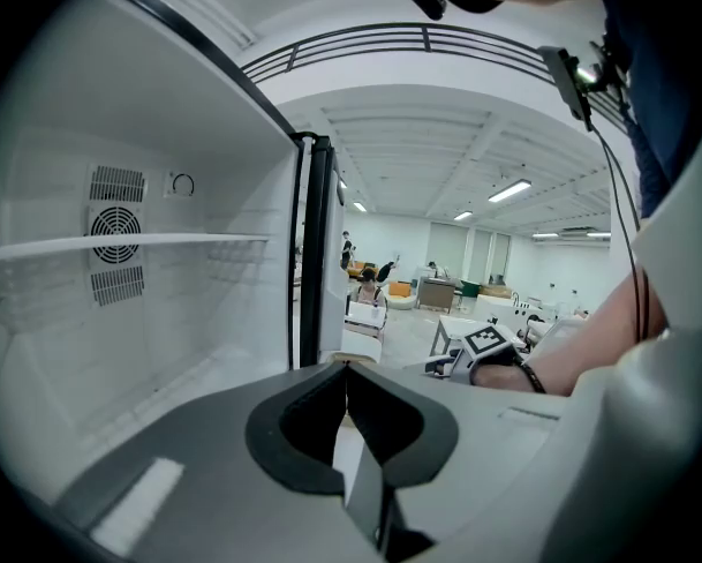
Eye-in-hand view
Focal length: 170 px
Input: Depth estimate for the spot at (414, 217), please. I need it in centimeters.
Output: It's 410.9 centimeters away.
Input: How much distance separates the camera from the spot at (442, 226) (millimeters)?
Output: It's roughly 4053 millimeters from the lens.
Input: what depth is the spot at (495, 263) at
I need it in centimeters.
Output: Roughly 389.4 centimeters.
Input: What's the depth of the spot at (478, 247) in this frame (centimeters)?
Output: Roughly 396.0 centimeters from the viewpoint.
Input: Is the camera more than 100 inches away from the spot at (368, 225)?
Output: yes
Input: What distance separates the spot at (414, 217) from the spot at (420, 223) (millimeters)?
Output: Straight line: 206 millimeters.
